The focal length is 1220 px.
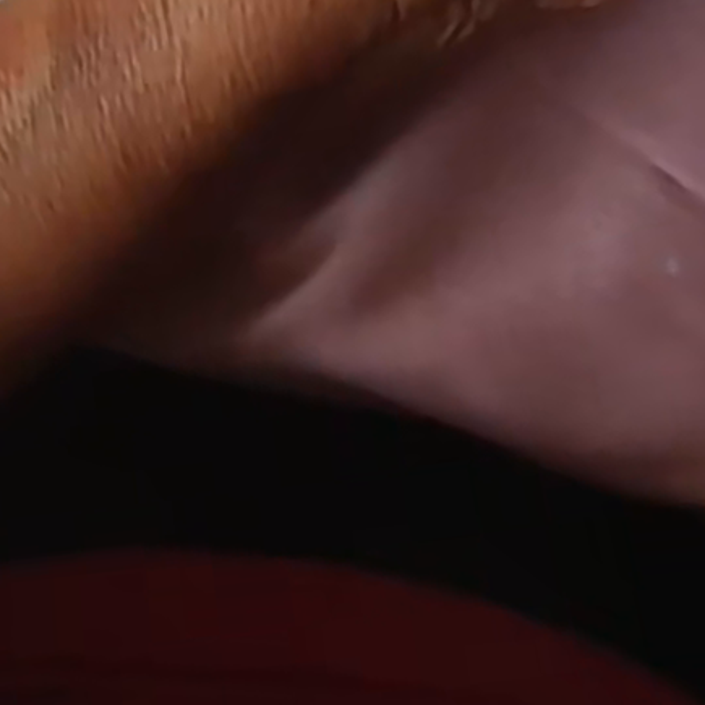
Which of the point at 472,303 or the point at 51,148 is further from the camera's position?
the point at 472,303

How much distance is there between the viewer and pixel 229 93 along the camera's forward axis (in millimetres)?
181

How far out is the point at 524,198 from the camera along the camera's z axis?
23.2cm

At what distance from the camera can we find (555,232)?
23.4 centimetres

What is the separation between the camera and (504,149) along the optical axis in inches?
9.04

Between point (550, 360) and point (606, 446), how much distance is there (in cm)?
1.9

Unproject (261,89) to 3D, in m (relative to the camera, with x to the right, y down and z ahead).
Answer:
(-0.013, -0.040, 0.182)

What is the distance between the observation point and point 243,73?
0.179 m

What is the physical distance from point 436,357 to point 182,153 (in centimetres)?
7.3

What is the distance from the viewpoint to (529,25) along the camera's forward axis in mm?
224

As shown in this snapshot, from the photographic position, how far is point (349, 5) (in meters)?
0.174

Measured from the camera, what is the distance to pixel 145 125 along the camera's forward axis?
183 mm

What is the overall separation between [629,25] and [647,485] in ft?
0.280

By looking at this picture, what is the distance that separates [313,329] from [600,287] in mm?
53

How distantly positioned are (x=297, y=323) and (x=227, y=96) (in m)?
0.065

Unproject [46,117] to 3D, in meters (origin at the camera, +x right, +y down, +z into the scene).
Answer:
(-0.047, -0.036, 0.182)

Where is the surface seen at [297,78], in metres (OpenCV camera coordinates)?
(-0.008, -0.041, 0.182)

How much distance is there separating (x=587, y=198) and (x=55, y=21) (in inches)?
4.16

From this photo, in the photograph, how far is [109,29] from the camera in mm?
177
